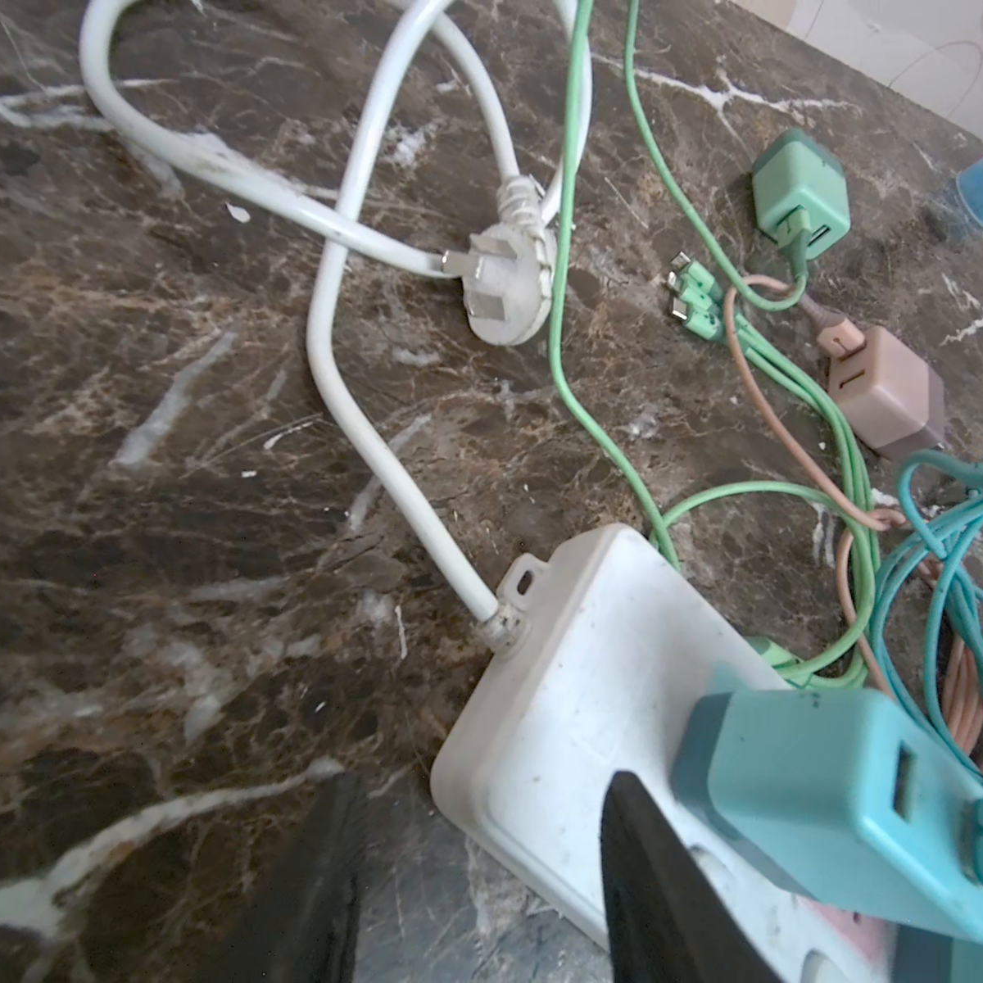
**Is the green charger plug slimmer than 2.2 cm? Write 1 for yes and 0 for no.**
0

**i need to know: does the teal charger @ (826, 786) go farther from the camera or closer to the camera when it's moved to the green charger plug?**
farther

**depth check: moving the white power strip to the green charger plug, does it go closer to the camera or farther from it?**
farther

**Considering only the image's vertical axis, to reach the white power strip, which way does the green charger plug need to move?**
down

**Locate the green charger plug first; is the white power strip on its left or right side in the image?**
left

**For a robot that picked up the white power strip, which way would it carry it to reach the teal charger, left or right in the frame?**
right

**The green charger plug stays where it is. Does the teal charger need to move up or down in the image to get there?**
up

